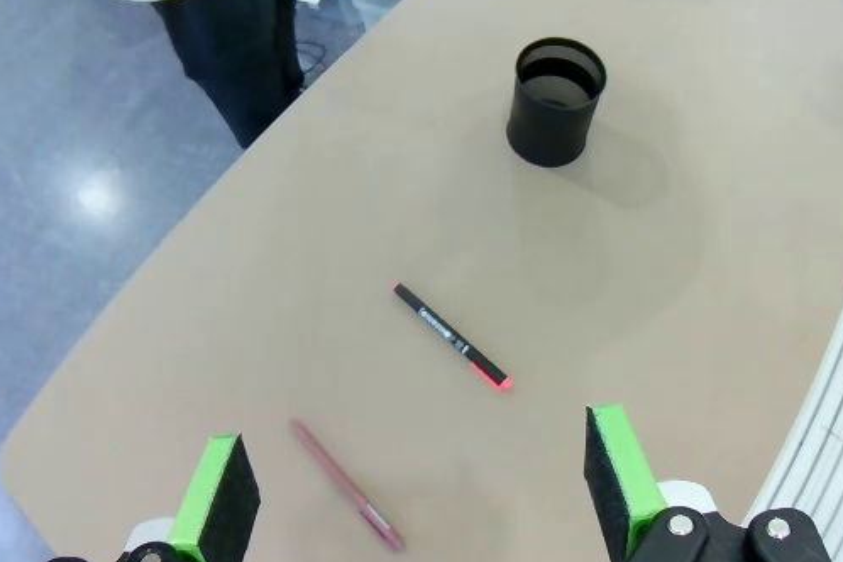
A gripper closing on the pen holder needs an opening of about 71mm.
